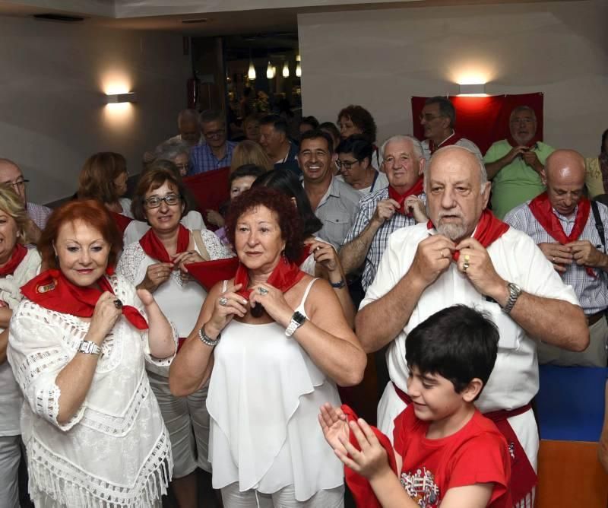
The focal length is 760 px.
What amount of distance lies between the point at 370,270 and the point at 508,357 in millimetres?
1606

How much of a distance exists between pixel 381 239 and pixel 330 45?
19.9ft

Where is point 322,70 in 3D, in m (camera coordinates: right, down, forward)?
(0.24, -2.32, 9.64)

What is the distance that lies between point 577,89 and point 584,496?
7.09 metres

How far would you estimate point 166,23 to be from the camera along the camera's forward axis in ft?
33.8

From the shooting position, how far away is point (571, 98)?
9188mm

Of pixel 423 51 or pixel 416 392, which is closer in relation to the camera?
pixel 416 392

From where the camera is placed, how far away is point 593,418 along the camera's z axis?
3.19 m

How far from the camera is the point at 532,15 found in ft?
29.8

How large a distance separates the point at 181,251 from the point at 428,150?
132 inches

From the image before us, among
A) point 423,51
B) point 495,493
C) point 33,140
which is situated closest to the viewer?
point 495,493

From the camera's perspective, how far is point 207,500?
4.09 metres

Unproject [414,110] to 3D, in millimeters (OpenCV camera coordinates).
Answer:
(1330, -1724, 9188)

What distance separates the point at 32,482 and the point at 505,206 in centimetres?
417

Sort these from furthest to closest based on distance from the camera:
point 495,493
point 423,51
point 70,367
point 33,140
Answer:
point 423,51 > point 33,140 > point 70,367 > point 495,493

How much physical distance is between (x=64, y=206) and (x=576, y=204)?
2.48 metres

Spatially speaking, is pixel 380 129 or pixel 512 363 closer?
pixel 512 363

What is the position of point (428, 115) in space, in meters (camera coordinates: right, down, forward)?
(1.04, -1.16, 6.41)

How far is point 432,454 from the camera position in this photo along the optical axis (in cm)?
212

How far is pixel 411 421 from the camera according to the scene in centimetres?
226

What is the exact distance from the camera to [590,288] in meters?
3.75

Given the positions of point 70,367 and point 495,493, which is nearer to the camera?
point 495,493

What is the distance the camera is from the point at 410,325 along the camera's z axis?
2.65 meters
